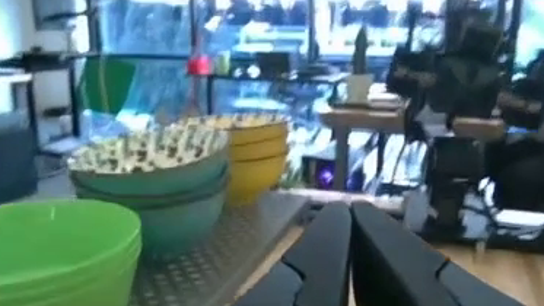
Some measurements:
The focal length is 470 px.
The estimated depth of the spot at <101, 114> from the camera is 4.89 metres.
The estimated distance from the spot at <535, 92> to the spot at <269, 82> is 3.71 metres.
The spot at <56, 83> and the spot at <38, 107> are 0.26 metres apart.
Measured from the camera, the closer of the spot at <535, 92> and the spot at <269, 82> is the spot at <535, 92>.
